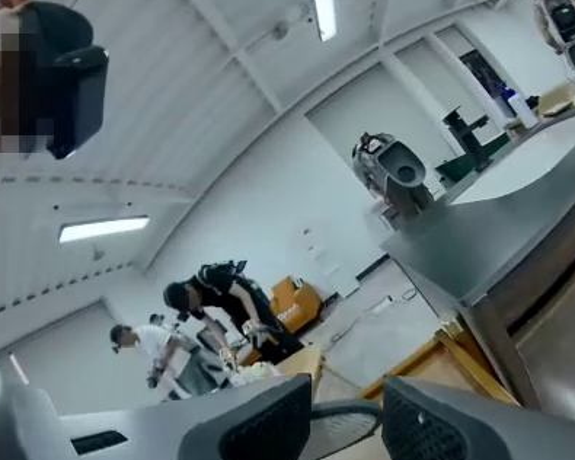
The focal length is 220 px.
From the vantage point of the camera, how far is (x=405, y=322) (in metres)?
1.34

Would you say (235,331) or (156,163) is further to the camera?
(235,331)

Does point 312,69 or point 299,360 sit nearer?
point 299,360

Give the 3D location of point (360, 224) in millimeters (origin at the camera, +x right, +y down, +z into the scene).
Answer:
(1025, -92, 3048)

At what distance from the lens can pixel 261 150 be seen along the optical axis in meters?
3.42

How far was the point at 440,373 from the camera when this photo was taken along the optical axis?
17.4 cm

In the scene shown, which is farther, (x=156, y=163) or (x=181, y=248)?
(x=181, y=248)

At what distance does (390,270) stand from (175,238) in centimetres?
356.9

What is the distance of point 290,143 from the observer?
3.30m

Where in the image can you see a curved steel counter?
(566, 220)

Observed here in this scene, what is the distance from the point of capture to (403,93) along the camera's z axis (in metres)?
2.91

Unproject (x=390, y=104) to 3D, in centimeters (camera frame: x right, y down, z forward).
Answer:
(144.2, -197.7, 297.0)

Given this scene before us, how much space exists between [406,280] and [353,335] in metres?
0.78

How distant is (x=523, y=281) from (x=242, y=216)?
11.615ft

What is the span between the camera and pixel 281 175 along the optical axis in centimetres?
334.9

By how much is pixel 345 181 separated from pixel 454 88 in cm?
242.3

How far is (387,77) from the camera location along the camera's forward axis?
9.730 feet

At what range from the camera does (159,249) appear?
398.5 centimetres
